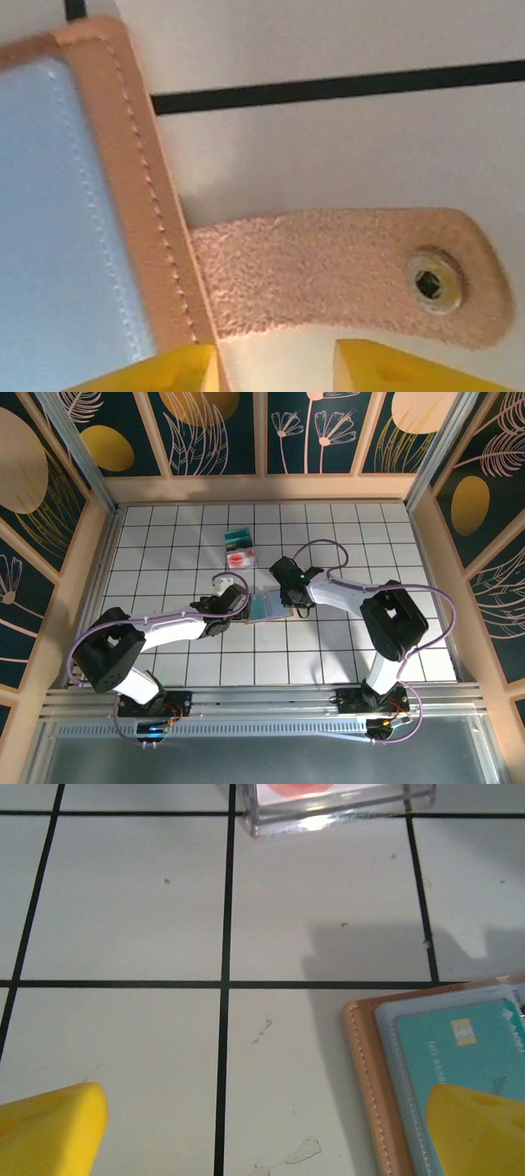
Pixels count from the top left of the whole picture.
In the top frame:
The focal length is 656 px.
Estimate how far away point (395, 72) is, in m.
0.117
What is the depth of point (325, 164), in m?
0.119
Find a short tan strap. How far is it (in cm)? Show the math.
Position in the image: (310, 271)
Edges: (204, 278), (505, 278)
Size in pixels = 505 - 204 = 301 px
True size ~ 5.5 cm
Depth = focal length * true size / size in pixels = 656 * 5.5 / 301 = 12.0 cm
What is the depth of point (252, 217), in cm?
12.0
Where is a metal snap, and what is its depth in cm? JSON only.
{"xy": [437, 280], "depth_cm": 11.9}
